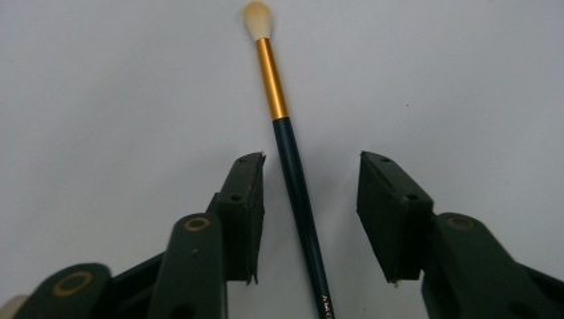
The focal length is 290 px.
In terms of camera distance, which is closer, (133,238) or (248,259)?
(248,259)

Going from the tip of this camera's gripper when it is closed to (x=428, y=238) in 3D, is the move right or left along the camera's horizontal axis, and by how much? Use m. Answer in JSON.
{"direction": "right", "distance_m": 0.026}

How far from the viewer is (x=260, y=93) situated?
0.12 meters

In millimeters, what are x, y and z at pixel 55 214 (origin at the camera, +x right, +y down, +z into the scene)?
(-96, 23, 121)

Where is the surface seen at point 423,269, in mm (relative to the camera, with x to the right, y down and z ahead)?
(36, 28, 72)

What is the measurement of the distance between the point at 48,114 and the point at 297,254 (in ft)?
0.40

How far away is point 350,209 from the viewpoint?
12.2cm

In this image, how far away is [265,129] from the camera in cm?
12.4

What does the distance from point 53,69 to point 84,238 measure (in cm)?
7.5

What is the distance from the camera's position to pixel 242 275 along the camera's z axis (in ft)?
0.24

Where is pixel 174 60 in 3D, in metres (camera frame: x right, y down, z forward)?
(-0.047, -0.044, 0.126)

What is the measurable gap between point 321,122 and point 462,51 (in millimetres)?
71

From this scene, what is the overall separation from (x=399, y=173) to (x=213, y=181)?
7.5cm

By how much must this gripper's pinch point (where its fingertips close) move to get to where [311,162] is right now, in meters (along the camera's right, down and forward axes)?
(0.003, -0.006, 0.010)

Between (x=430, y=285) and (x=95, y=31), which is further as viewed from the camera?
(x=95, y=31)

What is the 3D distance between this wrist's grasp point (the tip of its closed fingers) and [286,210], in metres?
0.02

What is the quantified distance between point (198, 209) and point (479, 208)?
0.12 meters

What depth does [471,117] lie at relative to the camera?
125 millimetres

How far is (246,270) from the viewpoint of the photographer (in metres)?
0.07

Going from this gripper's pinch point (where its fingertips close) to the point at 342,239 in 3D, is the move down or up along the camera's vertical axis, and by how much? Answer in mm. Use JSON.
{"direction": "down", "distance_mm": 26}

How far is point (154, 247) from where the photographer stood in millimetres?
120

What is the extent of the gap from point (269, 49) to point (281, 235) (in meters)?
0.08

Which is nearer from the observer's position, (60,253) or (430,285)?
(430,285)

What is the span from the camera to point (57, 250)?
0.12 metres

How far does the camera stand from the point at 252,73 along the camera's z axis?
0.13 meters
